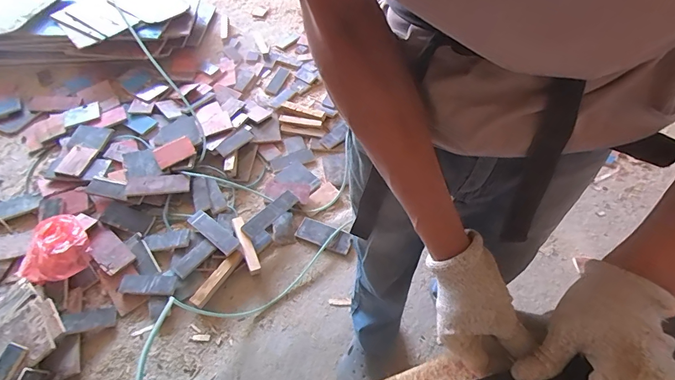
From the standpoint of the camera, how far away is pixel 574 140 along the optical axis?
1.185 feet

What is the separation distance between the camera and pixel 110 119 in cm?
165.1

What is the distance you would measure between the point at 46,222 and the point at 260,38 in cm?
140.9

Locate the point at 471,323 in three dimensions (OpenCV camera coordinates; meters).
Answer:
(0.123, 0.123, 0.356)

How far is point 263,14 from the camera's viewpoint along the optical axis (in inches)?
92.92

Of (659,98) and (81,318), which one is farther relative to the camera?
(81,318)

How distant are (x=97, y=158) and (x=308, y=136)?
843 millimetres

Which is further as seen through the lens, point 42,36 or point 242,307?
point 42,36

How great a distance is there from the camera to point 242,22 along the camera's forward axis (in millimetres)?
2269

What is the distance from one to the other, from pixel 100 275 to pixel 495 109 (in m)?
1.309

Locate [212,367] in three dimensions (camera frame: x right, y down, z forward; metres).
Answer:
(-0.364, 0.514, 1.108)

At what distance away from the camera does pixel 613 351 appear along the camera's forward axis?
30.8cm

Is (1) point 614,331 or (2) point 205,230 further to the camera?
(2) point 205,230

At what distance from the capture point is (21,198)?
1.403m

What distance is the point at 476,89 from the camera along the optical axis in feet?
1.136

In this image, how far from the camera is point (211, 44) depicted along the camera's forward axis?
2.068 metres

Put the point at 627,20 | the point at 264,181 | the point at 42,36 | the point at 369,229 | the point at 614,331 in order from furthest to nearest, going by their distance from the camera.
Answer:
1. the point at 42,36
2. the point at 264,181
3. the point at 369,229
4. the point at 614,331
5. the point at 627,20

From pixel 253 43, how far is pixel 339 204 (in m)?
1.191

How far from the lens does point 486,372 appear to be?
373 millimetres

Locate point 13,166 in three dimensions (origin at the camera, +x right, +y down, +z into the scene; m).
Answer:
(-1.271, -0.093, 1.476)

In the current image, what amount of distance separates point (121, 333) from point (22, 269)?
1.283ft

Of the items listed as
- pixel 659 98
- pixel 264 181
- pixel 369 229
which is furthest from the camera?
pixel 264 181

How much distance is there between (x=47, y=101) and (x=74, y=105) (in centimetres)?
9.8
